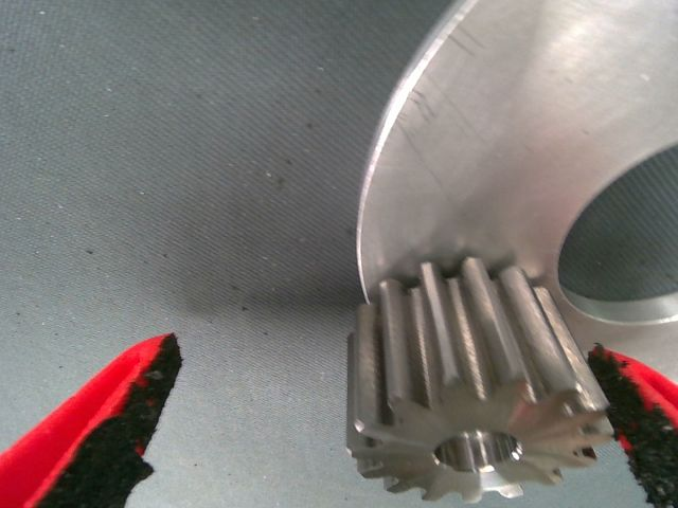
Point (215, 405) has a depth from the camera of 14 centimetres.
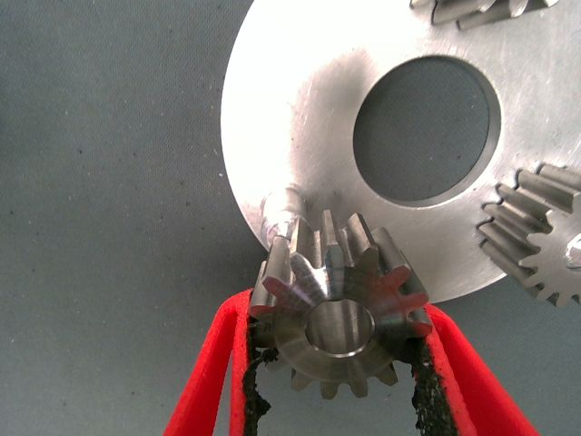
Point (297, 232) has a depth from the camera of 8 centimetres.
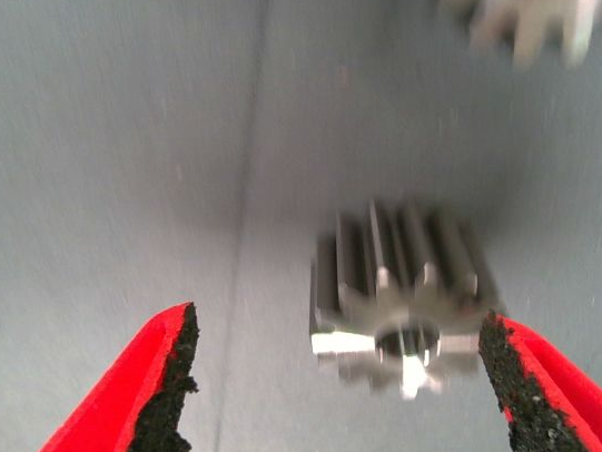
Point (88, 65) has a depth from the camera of 10 centimetres.
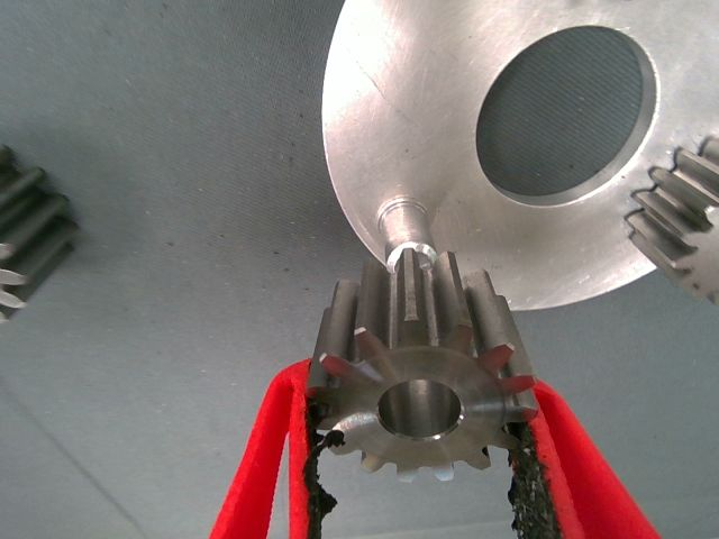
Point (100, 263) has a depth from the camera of 16 centimetres.
